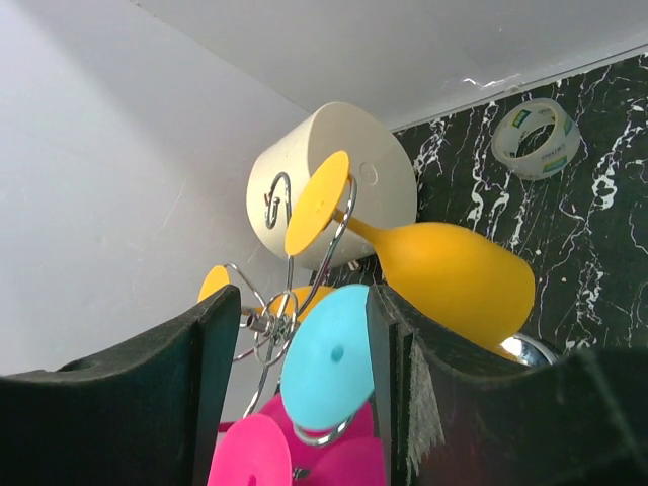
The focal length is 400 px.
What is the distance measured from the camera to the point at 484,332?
27.9 centimetres

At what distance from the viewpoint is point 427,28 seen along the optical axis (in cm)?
58.7

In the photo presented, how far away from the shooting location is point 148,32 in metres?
0.728

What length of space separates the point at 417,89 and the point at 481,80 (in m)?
0.117

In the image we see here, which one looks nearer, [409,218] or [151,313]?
[409,218]

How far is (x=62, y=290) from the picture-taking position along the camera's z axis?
670 mm

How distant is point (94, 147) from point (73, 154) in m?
0.035

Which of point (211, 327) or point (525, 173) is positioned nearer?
point (211, 327)

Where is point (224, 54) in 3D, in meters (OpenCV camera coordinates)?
(-0.202, -0.388, 0.796)

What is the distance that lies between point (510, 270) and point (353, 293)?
13.6 cm

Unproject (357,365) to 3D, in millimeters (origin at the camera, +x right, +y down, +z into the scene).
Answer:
(15, 53, 179)

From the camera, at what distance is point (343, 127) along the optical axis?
59.9 cm

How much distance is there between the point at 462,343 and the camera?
0.290ft

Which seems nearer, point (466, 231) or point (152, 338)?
point (152, 338)

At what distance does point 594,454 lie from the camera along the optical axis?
0.115 feet

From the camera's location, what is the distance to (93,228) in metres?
0.692

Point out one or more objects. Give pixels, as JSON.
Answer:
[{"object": "wine glass rack", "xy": [271, 331]}]

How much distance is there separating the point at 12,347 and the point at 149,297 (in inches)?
8.54
